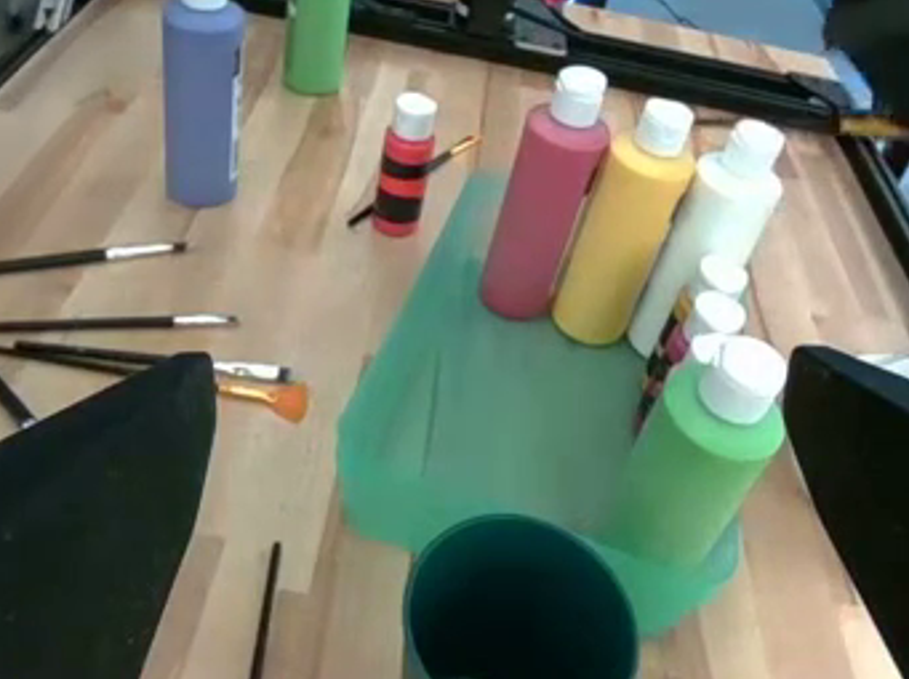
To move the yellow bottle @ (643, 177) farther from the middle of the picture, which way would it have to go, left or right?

right

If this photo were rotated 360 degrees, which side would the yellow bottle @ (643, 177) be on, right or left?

right

